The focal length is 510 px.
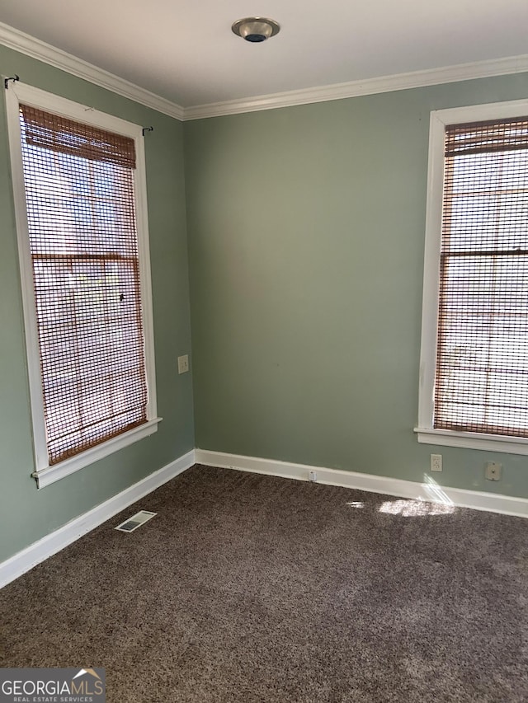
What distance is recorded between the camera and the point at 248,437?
11.9 feet

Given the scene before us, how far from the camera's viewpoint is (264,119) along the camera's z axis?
3.24 meters

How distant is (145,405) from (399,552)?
5.74 feet

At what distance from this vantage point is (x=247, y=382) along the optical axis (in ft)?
11.8

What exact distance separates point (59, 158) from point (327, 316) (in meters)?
1.76

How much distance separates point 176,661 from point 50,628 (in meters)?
0.57

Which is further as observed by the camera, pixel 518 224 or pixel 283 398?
pixel 283 398

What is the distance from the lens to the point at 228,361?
3619 mm

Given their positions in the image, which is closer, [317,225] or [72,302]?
[72,302]

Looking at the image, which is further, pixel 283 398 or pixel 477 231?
pixel 283 398

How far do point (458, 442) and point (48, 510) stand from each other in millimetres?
2315

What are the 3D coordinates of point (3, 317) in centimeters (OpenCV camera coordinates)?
(-118, -15, 231)

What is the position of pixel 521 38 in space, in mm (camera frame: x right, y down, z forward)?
(1208, -1469, 2381)

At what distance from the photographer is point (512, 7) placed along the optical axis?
2078 millimetres

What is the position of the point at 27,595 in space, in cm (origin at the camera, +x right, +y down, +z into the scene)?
(-107, 110, 229)

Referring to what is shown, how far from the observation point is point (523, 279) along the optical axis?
2.76 metres

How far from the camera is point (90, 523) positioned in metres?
2.86

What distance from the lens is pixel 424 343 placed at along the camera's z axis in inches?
119

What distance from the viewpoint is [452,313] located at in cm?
294

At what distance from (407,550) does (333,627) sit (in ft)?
2.34

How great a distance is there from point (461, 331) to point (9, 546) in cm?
262
